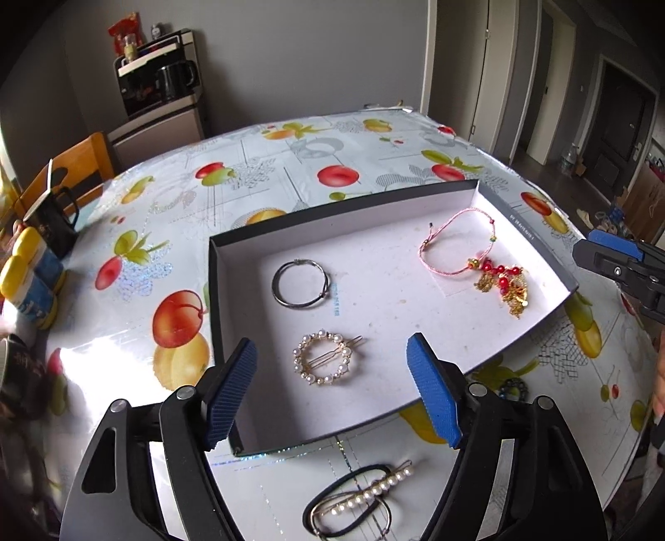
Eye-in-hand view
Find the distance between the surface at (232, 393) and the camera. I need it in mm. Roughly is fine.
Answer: 83 mm
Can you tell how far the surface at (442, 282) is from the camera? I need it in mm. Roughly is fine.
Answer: 211 mm
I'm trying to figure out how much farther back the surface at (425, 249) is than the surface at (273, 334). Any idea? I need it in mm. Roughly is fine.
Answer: 48 mm
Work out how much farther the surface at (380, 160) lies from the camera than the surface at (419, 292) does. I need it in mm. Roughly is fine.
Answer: 151 mm
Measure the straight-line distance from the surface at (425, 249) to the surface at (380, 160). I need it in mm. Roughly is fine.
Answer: 192 mm
